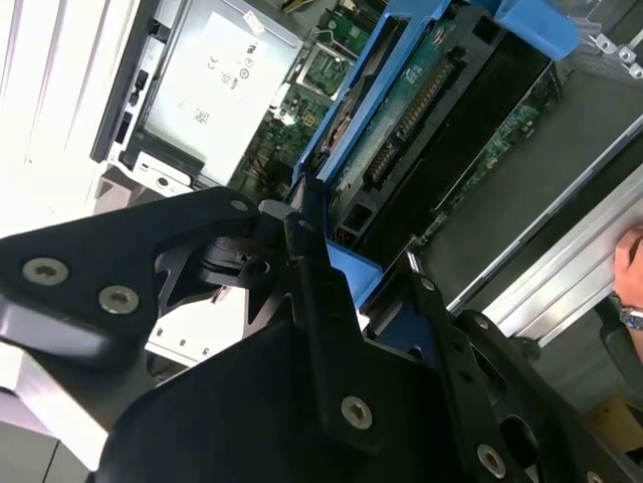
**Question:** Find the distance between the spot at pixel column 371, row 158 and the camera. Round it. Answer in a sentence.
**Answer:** The estimated depth of the spot at pixel column 371, row 158 from the camera is 0.13 meters.

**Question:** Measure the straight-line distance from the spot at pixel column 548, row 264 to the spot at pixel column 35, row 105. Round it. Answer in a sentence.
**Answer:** The spot at pixel column 35, row 105 lies at a distance from the spot at pixel column 548, row 264 of about 0.68 meters.

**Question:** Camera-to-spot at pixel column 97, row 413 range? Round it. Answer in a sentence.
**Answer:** Seen from the camera, the spot at pixel column 97, row 413 lies at a depth of 0.06 meters.

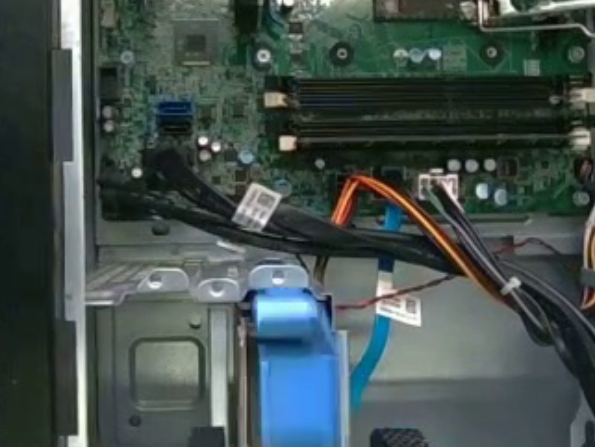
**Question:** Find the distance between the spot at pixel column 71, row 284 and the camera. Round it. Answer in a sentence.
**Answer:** The estimated depth of the spot at pixel column 71, row 284 from the camera is 0.20 meters.

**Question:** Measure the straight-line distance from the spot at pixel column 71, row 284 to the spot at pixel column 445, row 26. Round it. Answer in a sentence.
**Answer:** The spot at pixel column 445, row 26 lies at a distance from the spot at pixel column 71, row 284 of about 0.24 meters.

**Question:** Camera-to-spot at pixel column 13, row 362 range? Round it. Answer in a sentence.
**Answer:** Seen from the camera, the spot at pixel column 13, row 362 lies at a depth of 0.20 meters.

